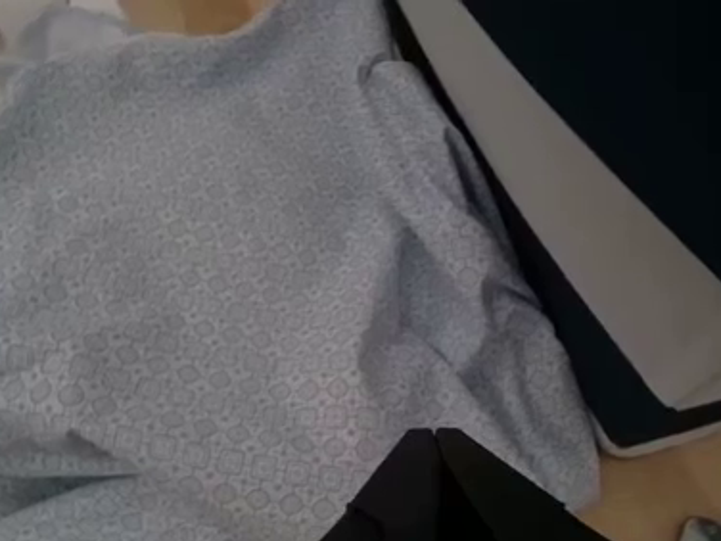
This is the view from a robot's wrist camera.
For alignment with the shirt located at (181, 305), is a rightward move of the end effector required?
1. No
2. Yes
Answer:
1
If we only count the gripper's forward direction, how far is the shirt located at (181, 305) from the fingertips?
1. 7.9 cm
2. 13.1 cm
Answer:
2
